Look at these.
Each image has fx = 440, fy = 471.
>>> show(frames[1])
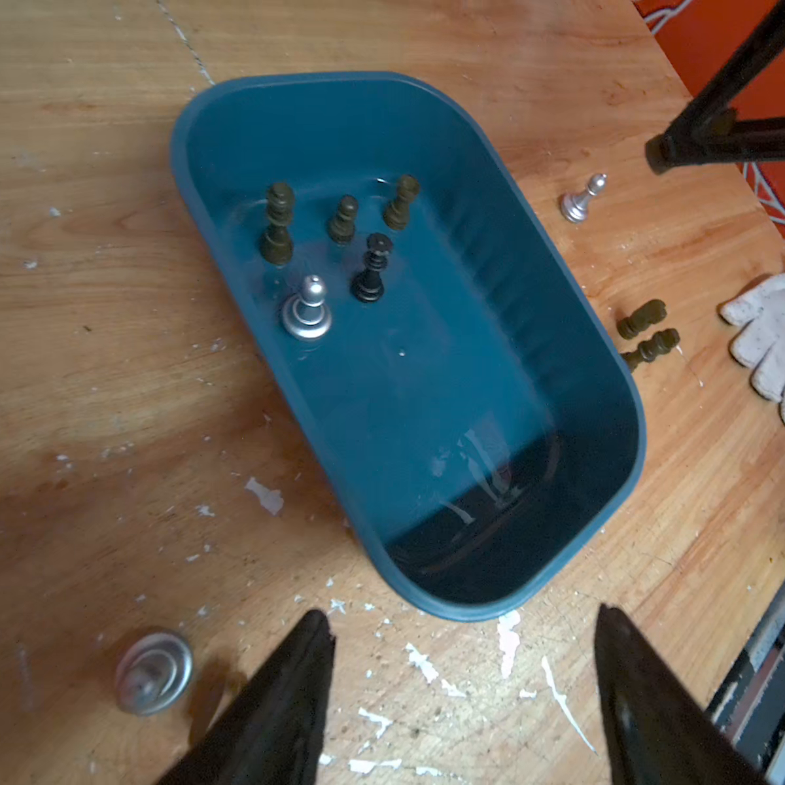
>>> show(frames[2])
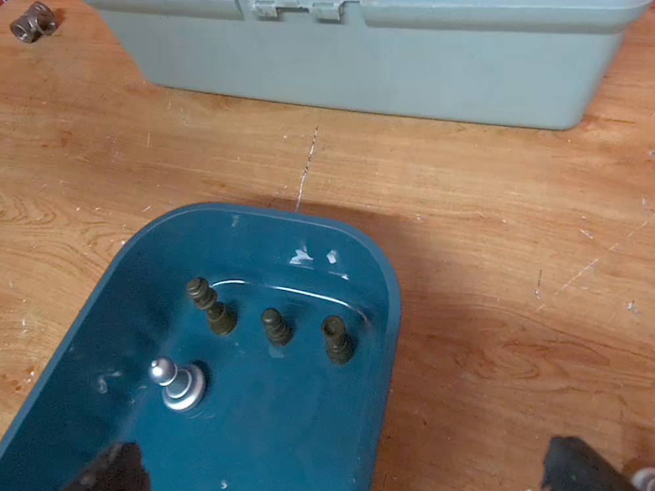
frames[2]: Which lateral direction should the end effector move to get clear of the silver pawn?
right
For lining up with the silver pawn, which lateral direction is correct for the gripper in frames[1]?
right
